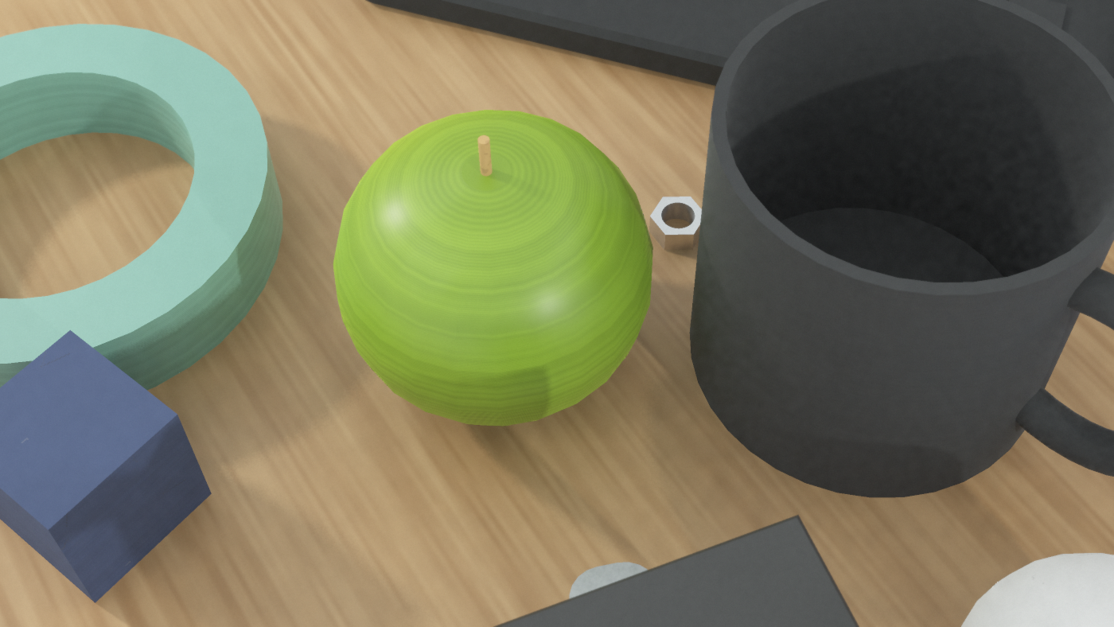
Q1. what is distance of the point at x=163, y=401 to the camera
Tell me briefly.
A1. The point at x=163, y=401 sits about 36.8 cm away.

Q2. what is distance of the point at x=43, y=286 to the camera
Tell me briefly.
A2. Somewhere near 39.0 cm.

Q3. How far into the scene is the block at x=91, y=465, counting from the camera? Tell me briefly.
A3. The camera is 31.6 cm from the block at x=91, y=465.

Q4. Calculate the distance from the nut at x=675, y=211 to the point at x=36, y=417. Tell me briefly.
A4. Close to 17.0 cm.

